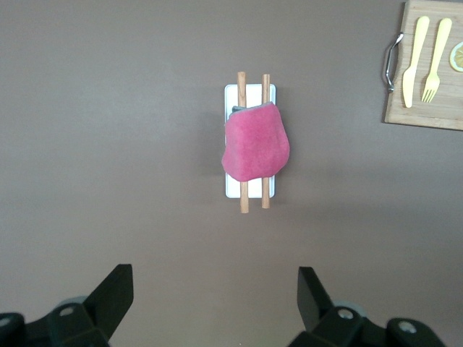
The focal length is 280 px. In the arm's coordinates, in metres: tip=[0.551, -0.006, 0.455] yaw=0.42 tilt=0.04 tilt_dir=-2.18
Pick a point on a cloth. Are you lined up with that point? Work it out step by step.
Cloth: at (256, 153)
Going straight down, the gripper lands at: (235, 183)
Offset right in the image ≈ 0.039 m
Offset up in the image ≈ 0.066 m
Image right, in the arm's axes = (cos(yaw), sin(yaw)) = (cos(0.42), sin(0.42)) = (0.913, 0.408)
Image up, in the arm's axes = (-sin(yaw), cos(yaw)) = (-0.408, 0.913)
Move = offset right · image right + offset up · image up = 0.039 · (0.913, 0.408) + 0.066 · (-0.408, 0.913) = (0.009, 0.076) m
Goal = tip + move = (0.551, -0.006) + (0.009, 0.076) = (0.560, 0.070) m
Distance to move = √(0.009² + 0.076²) = 0.077 m
Lined up (within 0.02 m)? 0.077 ≥ 0.02, so no
